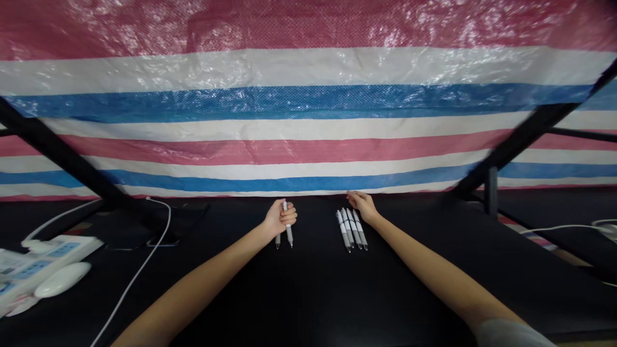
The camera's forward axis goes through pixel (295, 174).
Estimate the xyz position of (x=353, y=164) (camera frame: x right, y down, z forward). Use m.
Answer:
(0.145, -0.032, 0.382)

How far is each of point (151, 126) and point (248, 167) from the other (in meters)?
0.23

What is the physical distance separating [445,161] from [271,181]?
0.48 meters

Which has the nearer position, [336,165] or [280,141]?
[280,141]

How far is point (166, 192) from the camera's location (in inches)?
18.78

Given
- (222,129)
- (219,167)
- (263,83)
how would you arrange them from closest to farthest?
1. (263,83)
2. (222,129)
3. (219,167)

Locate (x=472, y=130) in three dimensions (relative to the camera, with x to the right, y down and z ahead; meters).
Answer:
(0.406, -0.131, 0.349)

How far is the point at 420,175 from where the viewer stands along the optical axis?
0.44 meters

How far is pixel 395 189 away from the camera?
0.48 m

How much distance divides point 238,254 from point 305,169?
26.9 centimetres

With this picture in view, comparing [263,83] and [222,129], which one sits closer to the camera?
[263,83]

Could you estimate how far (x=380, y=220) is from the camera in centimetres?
37.1

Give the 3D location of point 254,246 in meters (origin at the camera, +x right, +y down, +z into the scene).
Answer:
(-0.084, 0.194, 0.307)

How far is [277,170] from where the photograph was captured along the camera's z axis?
38.1 centimetres

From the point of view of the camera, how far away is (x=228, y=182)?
1.337 ft

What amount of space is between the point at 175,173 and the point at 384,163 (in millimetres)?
540

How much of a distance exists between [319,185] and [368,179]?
0.453 feet

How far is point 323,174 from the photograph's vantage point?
39.8 cm

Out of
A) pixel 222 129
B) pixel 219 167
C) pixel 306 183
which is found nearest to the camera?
pixel 222 129

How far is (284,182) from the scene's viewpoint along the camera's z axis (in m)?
0.41

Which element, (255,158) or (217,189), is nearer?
(255,158)

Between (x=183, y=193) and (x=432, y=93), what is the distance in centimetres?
67.1

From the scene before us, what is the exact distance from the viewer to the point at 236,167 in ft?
1.20
